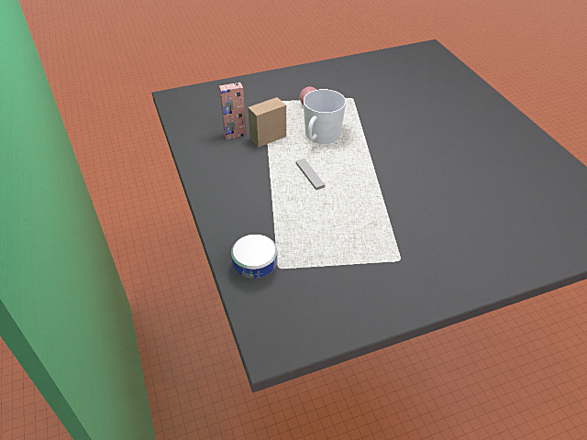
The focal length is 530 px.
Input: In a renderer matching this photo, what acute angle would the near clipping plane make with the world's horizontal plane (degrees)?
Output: 45 degrees.
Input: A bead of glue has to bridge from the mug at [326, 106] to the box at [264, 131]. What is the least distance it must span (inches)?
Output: 1.6 inches.
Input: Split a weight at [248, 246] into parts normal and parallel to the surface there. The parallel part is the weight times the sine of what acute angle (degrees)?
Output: 0 degrees.
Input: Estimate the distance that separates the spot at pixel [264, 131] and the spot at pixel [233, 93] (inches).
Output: 4.4 inches.
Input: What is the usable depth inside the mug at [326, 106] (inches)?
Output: 3.4 inches.
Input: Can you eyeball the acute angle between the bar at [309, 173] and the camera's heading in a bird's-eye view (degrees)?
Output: 26 degrees.
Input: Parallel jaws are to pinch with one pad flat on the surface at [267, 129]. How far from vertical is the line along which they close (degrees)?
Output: 90 degrees.
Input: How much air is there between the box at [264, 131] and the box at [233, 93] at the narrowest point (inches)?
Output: 0.6 inches.
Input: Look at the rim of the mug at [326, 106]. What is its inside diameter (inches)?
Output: 3.7 inches.
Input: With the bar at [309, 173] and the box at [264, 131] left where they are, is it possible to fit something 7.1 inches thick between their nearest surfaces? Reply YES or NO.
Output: NO.
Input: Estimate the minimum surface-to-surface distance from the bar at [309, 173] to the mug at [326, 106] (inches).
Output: 1.8 inches.
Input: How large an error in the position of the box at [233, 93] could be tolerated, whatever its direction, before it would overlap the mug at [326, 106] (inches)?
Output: 5.4 inches.
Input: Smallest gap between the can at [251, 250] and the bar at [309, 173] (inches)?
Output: 7.6 inches.
